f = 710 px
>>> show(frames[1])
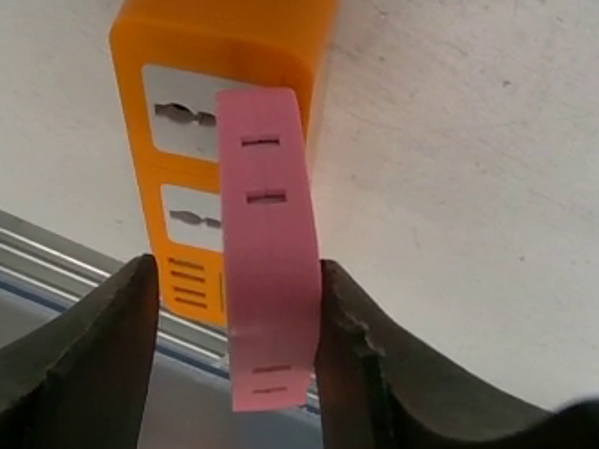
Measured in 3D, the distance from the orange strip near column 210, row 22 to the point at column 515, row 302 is 18.0 cm.
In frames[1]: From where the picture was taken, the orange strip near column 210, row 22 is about 15.4 cm away.
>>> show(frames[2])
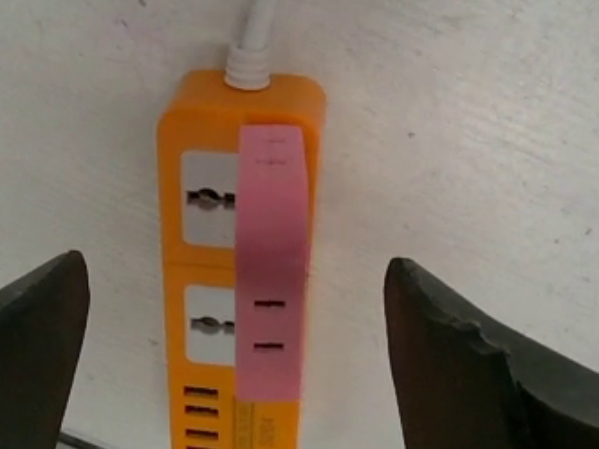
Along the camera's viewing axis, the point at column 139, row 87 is 23.4 cm out.
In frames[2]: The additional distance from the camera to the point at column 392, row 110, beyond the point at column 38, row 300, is 11.4 cm.
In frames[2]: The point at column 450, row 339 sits 10.1 cm from the camera.
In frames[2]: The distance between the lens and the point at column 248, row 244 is 15.9 cm.
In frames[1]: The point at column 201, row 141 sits 18.4 cm from the camera.
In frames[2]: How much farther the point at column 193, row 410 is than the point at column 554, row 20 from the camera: 5.6 cm.
